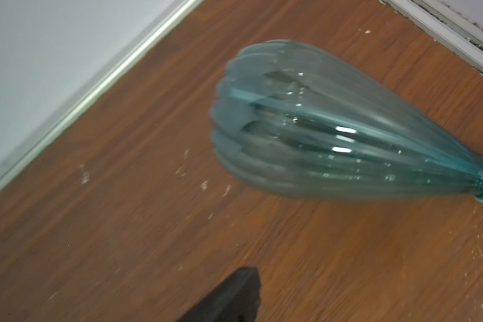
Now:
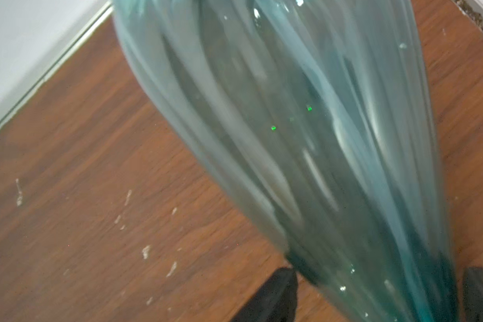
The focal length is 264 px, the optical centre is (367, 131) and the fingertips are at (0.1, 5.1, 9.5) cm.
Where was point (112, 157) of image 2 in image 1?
[170, 131]
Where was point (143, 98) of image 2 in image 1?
[191, 89]
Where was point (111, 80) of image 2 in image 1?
[163, 83]
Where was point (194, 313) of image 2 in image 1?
[247, 213]
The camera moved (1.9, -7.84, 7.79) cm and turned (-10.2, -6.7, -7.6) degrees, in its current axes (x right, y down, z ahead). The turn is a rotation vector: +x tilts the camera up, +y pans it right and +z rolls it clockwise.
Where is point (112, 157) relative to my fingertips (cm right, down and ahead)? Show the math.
In image 1: (170, 131)
Lens distortion: small
With the camera's turn undone = (170, 131) rotated by (10.2, 6.7, 7.6) degrees = (215, 62)
Shift in x = 215 - 112 = 103 px
Pixels from centre = 215 - 367 = -152 px
Depth = (focal length * move right - pixels from centre * move ahead) / shift = (264 * 1.9 - (-152) * 7.79) / 103 = (501.6 - (-1184.08)) / 103 = 1685.68 / 103 = 16.4 cm
Right of the camera: about -16.0 cm
Down from the camera: about 1.5 cm
From the fingertips = (right, down, depth) - fingertips = (-16.0, 1.5, 16.4) - (0.1, 5.1, 9.5) = (-16.1, -3.6, 6.9) cm
Is that point where the fingertips would close? no
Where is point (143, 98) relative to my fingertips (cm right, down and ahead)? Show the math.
In image 1: (191, 89)
Lens distortion: small
With the camera's turn undone = (191, 89) rotated by (10.2, 6.7, 7.6) degrees = (235, 23)
Shift in x = 235 - 143 = 92 px
Pixels from centre = 235 - 367 = -132 px
Depth = (focal length * move right - pixels from centre * move ahead) / shift = (264 * 1.9 - (-132) * 7.79) / 92 = (501.6 - (-1028.28)) / 92 = 1529.88 / 92 = 16.6 cm
Right of the camera: about -14.2 cm
Down from the camera: about -1.9 cm
From the fingertips = (right, down, depth) - fingertips = (-14.2, -1.9, 16.6) - (0.1, 5.1, 9.5) = (-14.3, -7.0, 7.1) cm
Is that point where the fingertips would close? no
